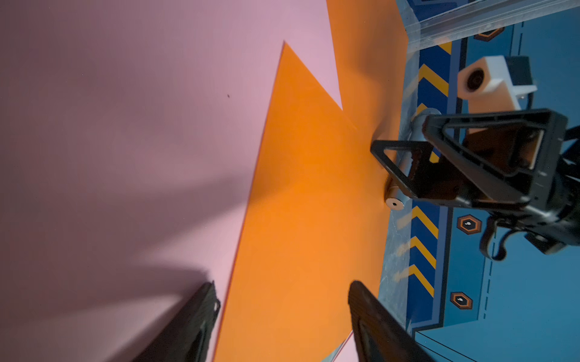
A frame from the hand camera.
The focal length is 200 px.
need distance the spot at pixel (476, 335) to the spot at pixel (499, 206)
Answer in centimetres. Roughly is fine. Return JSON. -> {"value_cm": 57}
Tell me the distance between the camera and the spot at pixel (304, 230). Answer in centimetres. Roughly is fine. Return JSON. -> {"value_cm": 15}
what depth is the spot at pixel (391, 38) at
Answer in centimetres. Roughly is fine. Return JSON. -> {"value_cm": 27}
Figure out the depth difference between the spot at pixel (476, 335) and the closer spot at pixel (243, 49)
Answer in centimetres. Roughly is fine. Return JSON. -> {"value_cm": 42}
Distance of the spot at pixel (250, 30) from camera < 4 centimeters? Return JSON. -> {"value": false}
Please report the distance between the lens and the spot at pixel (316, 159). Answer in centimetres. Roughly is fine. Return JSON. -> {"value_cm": 16}
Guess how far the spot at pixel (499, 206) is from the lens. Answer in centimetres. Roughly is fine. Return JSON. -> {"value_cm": 18}
